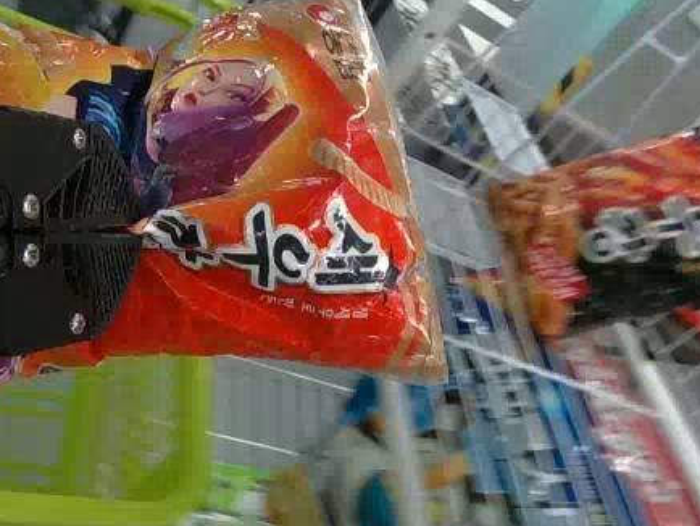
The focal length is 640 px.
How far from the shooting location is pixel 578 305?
1.404ft

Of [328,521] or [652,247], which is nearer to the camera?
[652,247]

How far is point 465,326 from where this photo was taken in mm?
504

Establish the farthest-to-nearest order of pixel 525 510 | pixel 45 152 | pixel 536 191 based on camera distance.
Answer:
pixel 536 191
pixel 525 510
pixel 45 152

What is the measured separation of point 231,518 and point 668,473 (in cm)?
52.6

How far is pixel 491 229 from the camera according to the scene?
0.523 metres

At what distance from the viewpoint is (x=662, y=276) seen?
417 mm

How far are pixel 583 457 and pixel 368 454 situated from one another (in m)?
0.159

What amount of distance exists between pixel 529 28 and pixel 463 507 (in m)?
2.590

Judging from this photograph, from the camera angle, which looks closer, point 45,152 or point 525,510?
point 45,152

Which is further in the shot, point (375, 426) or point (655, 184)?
point (375, 426)

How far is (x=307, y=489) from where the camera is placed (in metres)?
0.522

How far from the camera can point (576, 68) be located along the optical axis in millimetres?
2357

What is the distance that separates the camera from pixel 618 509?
0.415 metres

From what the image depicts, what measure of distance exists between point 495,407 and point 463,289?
10.3 centimetres

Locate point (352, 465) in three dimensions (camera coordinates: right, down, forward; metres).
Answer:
(0.002, 0.157, 0.503)

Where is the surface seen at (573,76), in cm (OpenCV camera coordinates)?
(85.0, -71.1, 237.2)

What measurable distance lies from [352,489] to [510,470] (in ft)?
0.416

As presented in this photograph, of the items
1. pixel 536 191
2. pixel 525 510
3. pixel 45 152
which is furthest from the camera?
pixel 536 191

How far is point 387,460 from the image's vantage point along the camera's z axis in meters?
0.492

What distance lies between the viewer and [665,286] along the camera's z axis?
0.418m

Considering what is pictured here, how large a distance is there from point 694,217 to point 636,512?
197 millimetres

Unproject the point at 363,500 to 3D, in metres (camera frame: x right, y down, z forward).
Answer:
(0.010, 0.177, 0.483)
